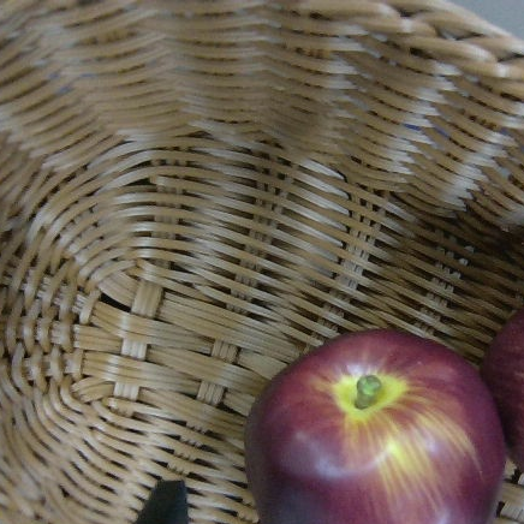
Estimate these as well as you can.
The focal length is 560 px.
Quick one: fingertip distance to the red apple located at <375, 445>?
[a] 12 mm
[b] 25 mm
b
